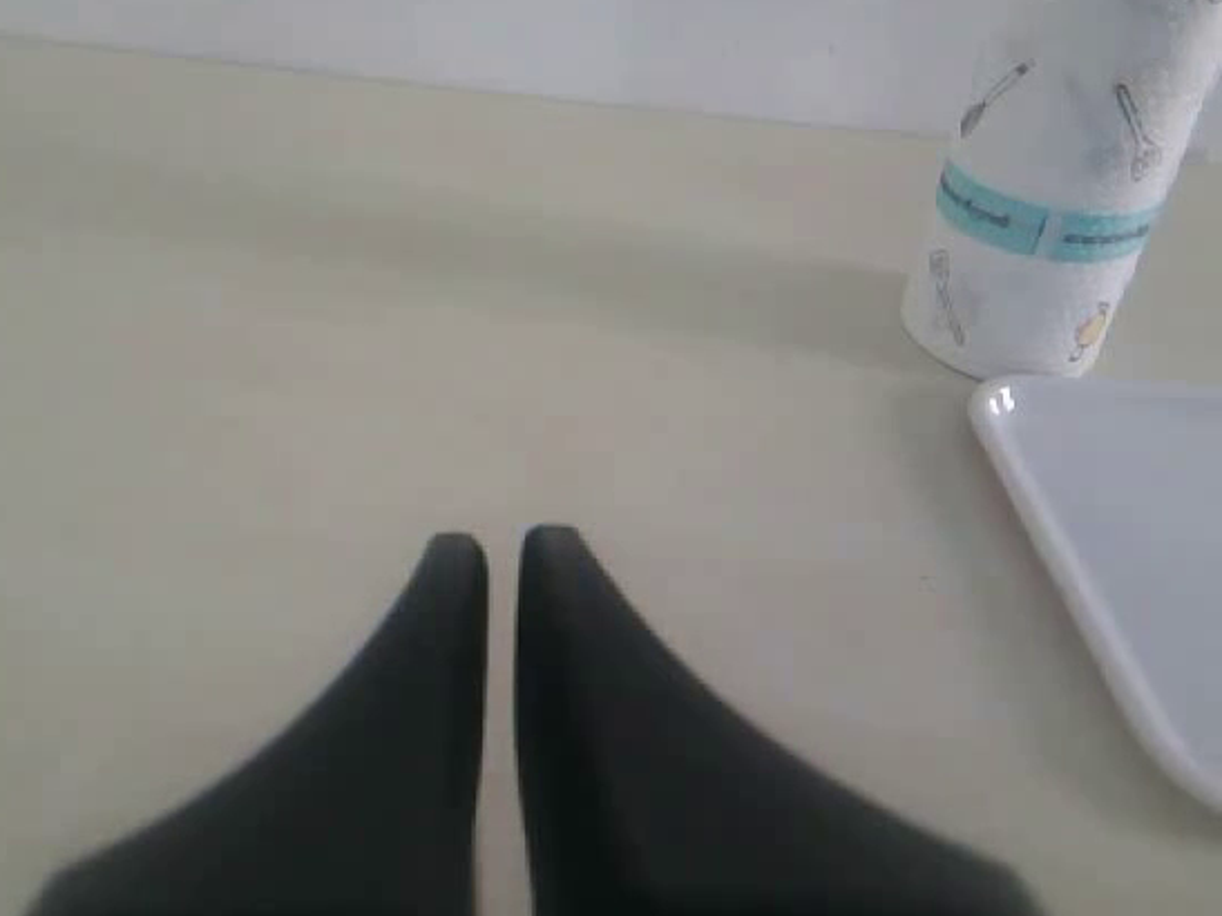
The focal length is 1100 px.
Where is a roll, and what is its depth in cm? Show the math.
Position in the image: (1080, 126)
Edges: (985, 91), (1182, 157)
Apparent size = sqrt((1182 - 985)^2 + (157 - 91)^2) = 208 px
True size ≈ 7.2 cm
Depth = focal length * true size / apparent size = 1100 * 7.2 / 208 = 38.1 cm
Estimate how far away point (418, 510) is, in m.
0.350
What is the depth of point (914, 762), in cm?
28.8
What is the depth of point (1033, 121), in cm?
39.6
